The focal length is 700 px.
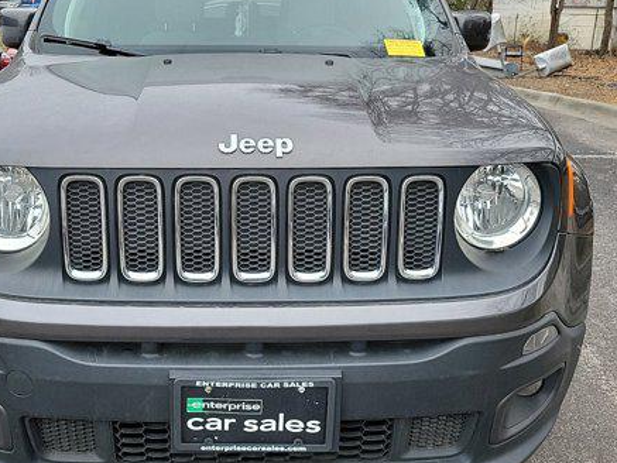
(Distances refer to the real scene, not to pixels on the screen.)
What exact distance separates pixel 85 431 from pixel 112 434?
8 centimetres

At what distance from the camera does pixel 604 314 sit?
3.69 meters

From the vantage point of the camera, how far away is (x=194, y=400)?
5.33 ft

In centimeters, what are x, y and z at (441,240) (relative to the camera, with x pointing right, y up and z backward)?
(32, -2, -173)

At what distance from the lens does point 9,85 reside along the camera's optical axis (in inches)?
81.3

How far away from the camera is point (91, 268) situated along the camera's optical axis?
1662 mm

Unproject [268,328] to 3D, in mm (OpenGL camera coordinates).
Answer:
(-92, -223, -1611)

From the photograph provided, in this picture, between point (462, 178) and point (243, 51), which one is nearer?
point (462, 178)

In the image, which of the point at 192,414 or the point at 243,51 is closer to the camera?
the point at 192,414

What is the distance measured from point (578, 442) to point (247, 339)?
1.58 m

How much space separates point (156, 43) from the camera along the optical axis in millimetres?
2575

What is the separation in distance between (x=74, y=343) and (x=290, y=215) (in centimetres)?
59

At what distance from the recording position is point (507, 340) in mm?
1716

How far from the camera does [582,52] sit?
2322cm

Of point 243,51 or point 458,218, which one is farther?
point 243,51

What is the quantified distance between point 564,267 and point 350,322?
0.59 m

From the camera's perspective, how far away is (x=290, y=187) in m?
1.64

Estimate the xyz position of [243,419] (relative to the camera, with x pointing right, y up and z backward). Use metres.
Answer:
(-0.16, -0.45, -1.66)

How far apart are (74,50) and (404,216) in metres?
1.51

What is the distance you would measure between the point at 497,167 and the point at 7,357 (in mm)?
1279

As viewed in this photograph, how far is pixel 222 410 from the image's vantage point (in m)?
1.64
